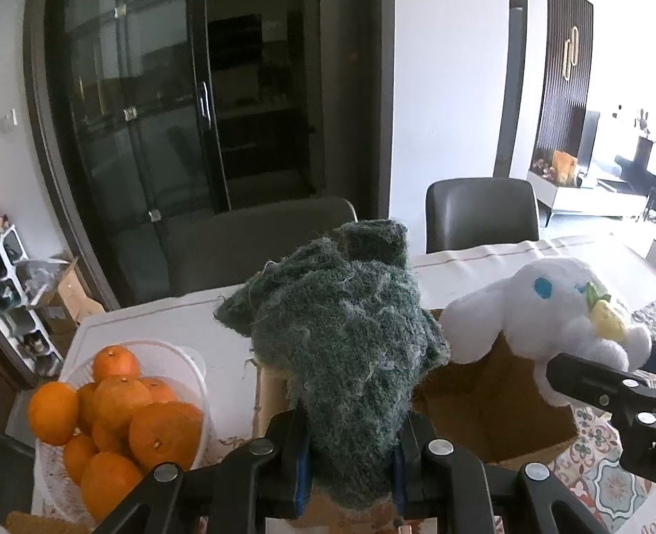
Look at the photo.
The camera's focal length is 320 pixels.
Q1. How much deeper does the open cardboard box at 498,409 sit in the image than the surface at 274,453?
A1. 20.4 cm

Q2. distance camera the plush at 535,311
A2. 13.0 cm

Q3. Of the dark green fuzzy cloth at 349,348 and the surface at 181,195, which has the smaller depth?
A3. the dark green fuzzy cloth at 349,348

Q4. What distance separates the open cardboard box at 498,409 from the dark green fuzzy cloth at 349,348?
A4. 28.7 cm

